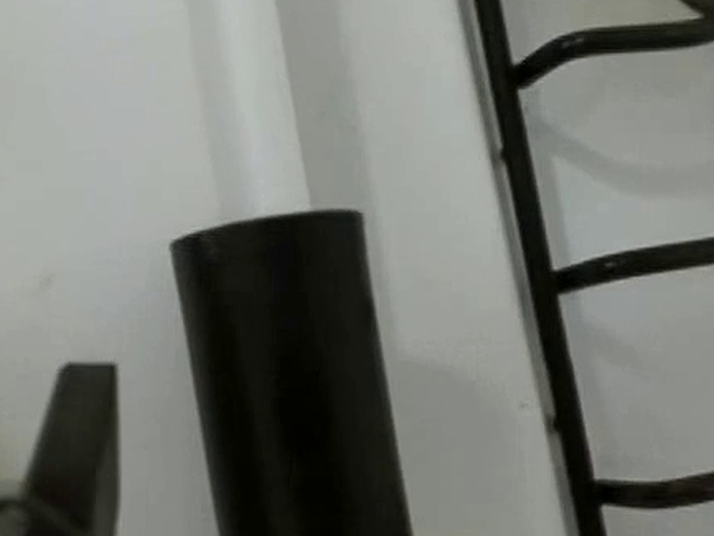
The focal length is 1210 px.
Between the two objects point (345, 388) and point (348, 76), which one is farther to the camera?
point (348, 76)

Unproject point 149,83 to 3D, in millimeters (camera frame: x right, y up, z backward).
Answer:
(-48, 42, -274)

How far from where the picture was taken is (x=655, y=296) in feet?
1.204

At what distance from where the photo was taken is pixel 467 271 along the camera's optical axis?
1.090 ft

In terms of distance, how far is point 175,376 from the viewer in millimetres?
266

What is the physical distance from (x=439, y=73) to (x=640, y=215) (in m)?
0.077

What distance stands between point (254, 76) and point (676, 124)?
0.156 metres

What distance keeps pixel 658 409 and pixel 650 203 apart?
61mm

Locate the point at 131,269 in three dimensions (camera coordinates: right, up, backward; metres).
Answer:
(-0.051, 0.000, -0.266)

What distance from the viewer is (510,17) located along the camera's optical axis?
1.196 feet

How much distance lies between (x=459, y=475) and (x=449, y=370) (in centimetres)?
2.8

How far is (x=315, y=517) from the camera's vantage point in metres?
0.235

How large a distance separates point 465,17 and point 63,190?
0.459 ft

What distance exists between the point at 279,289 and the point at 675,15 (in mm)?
207

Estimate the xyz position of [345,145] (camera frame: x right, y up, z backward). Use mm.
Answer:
(-4, 33, -327)

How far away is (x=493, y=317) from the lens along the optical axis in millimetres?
332

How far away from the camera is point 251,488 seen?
23.9 cm

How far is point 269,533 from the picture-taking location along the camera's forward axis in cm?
23.7

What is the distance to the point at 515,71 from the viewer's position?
348 mm
